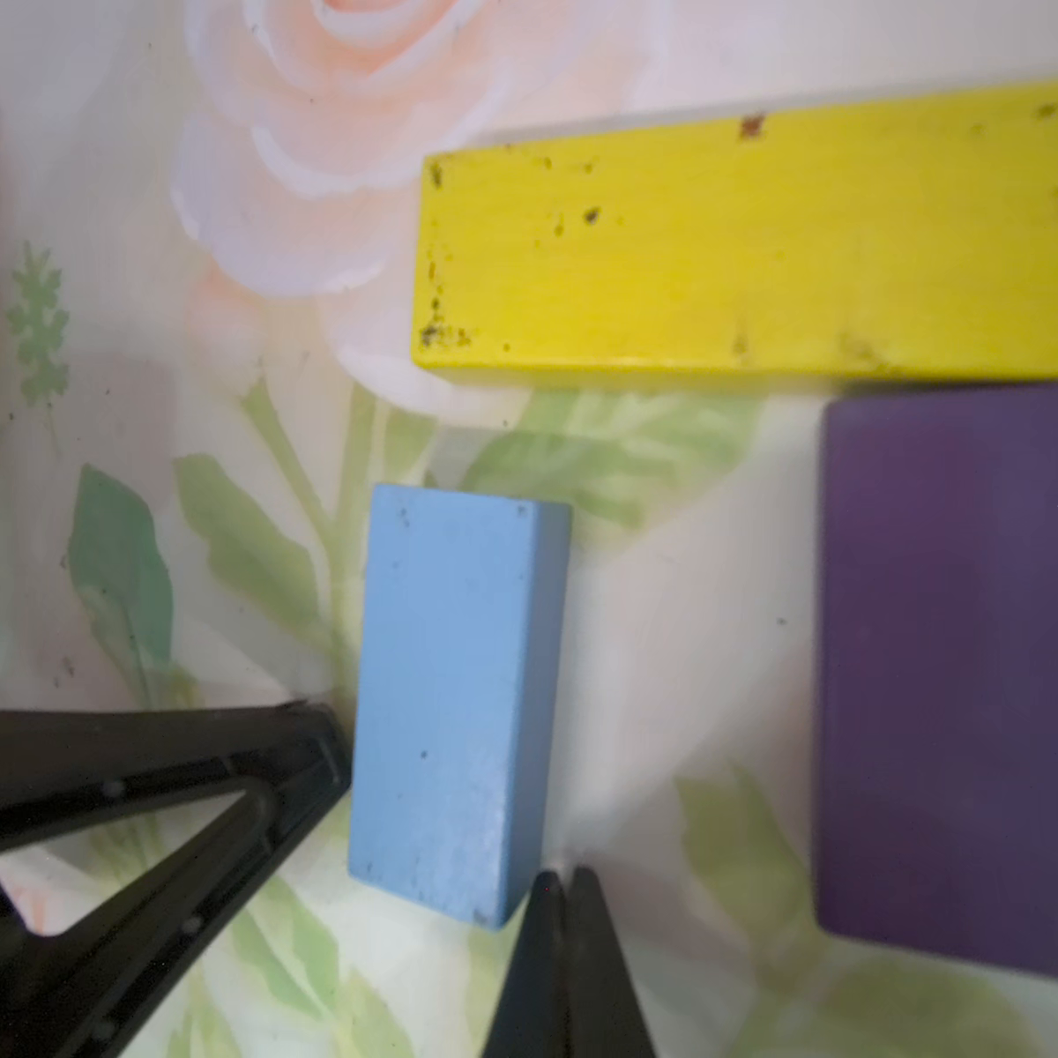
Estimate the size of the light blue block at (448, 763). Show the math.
Real size ≈ 6.0 cm
Edges: (435, 909), (473, 495)
Size in the image = √((473 − 435)² + (909 − 495)²) = 416 px
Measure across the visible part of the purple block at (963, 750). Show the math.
Real size ≈ 6.1 cm
Edges: (957, 958), (976, 388)
Size in the image = √((976 − 957)² + (958 − 388)²) = 570 px
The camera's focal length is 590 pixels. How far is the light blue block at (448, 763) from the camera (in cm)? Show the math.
Distance = focal length × real size / size in the image = 590 × 6.0 / 416 = 8.5 cm
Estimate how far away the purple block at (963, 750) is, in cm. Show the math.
Distance = focal length × real size / size in the image = 590 × 6.1 / 570 = 6.3 cm
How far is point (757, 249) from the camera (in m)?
0.072
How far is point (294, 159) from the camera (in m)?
0.112
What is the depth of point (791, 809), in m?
0.088
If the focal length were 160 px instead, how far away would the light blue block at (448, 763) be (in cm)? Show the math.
Distance = focal length × real size / size in the image = 160 × 6.0 / 416 = 2.3 cm
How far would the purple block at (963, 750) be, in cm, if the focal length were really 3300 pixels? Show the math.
Distance = focal length × real size / size in the image = 3300 × 6.1 / 570 = 35.3 cm
